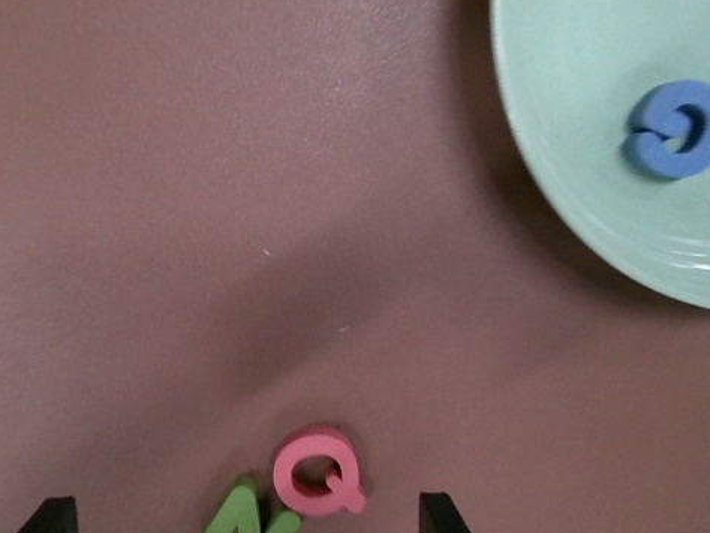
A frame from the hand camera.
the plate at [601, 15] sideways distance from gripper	right: 11.6 cm
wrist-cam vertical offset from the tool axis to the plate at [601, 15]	up: 14.9 cm
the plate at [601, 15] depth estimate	19.1 cm
